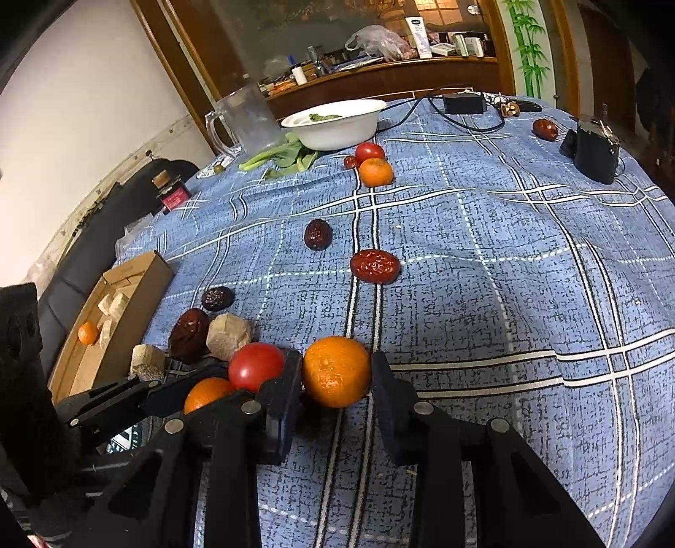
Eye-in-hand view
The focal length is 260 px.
depth to point (x=514, y=366): 100 mm
depth to point (x=369, y=414): 115 mm
sensor-to-point (x=339, y=301) distance: 164 mm
point (x=127, y=368) camera range: 193 mm
deeper object, point (x=494, y=331) vs point (x=516, y=107): point (x=516, y=107)
point (x=127, y=368) ↔ point (x=313, y=225) distance: 234 mm
range point (x=339, y=301) to point (x=494, y=331): 95 mm
lens-to-point (x=313, y=225) distance: 202 mm
